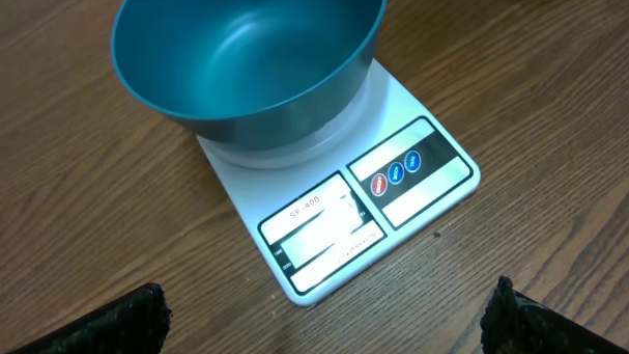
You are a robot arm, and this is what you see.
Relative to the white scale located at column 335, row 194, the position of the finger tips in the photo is lower.
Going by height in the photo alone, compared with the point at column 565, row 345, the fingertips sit higher.
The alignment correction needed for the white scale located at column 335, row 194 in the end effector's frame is 0.2 centimeters to the right and 3.4 centimeters down.
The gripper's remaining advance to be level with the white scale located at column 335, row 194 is 13.2 centimeters.
